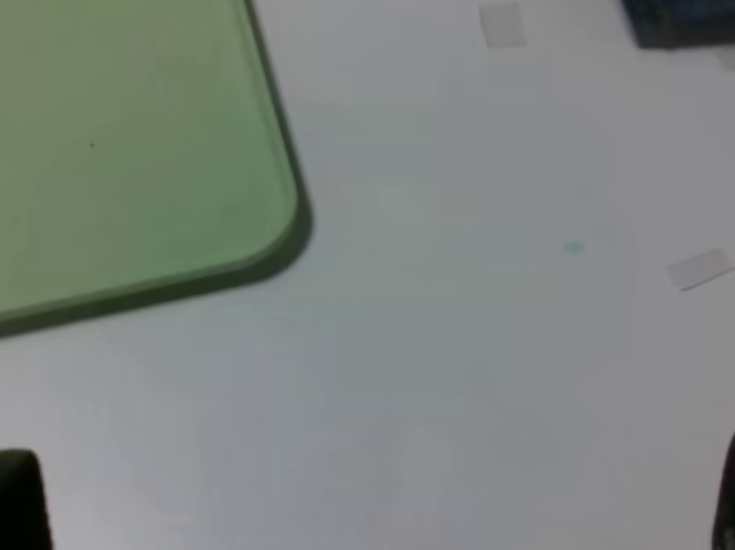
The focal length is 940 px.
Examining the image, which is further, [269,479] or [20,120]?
[20,120]

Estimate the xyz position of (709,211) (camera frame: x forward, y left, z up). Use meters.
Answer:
(0.416, -0.148, 0.028)

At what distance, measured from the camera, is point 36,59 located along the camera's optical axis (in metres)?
0.442

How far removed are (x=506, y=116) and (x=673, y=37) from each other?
9.8cm

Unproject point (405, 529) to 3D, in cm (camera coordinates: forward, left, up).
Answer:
(34.3, -1.4, -9.2)

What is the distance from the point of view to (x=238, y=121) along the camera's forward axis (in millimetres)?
431

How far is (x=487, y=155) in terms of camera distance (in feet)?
1.411

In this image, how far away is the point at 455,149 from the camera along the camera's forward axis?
432 mm

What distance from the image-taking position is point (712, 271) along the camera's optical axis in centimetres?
40.0

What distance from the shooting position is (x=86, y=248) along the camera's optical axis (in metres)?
0.393

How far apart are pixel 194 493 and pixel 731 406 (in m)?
0.207

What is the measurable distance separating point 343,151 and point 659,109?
14.9cm

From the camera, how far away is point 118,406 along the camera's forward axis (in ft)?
1.197

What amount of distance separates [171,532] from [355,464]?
7.2cm

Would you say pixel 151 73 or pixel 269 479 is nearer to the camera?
pixel 269 479

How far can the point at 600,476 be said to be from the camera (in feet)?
1.165

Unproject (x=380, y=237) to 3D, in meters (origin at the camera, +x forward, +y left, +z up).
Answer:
(0.408, -0.006, 0.016)

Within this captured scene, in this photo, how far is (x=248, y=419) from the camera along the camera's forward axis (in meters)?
0.364

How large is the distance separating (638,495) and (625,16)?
245 millimetres

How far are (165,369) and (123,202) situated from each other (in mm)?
81
